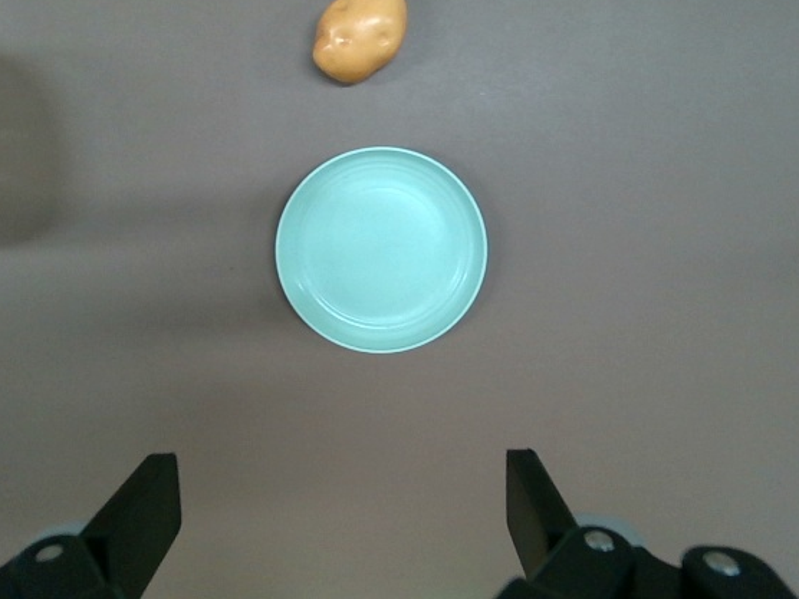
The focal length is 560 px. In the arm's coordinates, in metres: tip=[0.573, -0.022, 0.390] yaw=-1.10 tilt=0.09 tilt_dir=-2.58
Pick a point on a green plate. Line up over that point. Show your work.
Green plate: at (381, 247)
Going straight down, the gripper lands at: (370, 225)
Offset right in the picture: about 0.009 m
Offset up in the picture: about -0.022 m
Picture right, in the arm's axes = (cos(yaw), sin(yaw)) = (cos(-1.10), sin(-1.10)) = (0.454, -0.891)
Picture up, in the arm's axes = (-sin(yaw), cos(yaw)) = (0.891, 0.454)
Move = offset right * picture right + offset up * picture up = 0.009 * (0.454, -0.891) + (-0.022) * (0.891, 0.454) = (-0.016, -0.018) m
Target = tip + move = (0.573, -0.022) + (-0.016, -0.018) = (0.557, -0.040) m
Length of the move = sqrt((-0.016)^2 + (-0.018)^2) = 0.024 m
Lined up before moving (within 0.02 m)? 0.024 >= 0.02, so no
